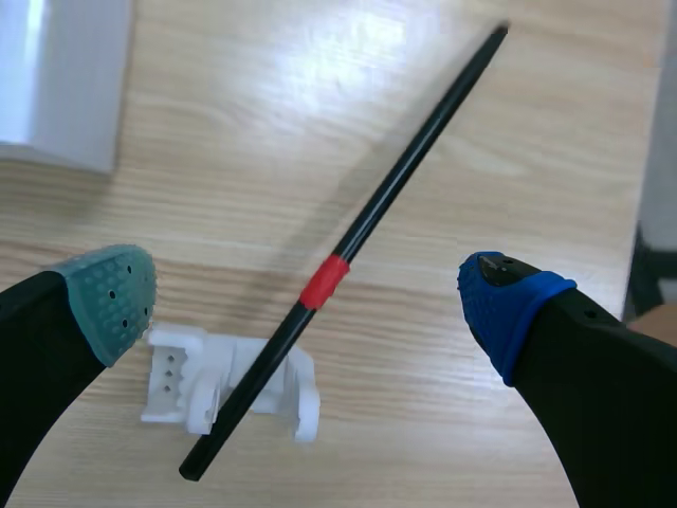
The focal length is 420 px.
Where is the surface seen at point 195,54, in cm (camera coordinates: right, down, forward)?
(-8.1, -10.7, 22.2)

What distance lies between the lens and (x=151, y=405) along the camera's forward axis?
21.3 cm

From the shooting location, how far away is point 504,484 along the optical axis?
273 mm

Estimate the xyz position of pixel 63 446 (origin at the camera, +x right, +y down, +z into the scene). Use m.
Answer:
(-0.152, 0.105, 0.220)

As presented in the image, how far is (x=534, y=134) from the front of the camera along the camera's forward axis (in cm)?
26.4

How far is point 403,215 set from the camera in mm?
250

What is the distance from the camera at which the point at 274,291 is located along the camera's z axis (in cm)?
23.7

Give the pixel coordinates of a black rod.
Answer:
(370, 227)

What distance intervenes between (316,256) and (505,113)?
0.488 feet

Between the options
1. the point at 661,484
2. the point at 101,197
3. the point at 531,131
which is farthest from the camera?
the point at 531,131

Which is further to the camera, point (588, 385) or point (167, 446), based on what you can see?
point (167, 446)

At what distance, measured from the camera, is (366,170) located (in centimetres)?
24.4

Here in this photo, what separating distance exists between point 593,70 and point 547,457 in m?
0.262

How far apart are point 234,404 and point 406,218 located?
140mm

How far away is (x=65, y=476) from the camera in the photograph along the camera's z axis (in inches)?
8.70

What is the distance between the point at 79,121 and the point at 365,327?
0.177 metres

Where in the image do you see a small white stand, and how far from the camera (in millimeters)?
[227, 386], 212 millimeters

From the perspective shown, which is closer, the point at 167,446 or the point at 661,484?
the point at 661,484

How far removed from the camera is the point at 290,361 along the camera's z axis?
0.221m
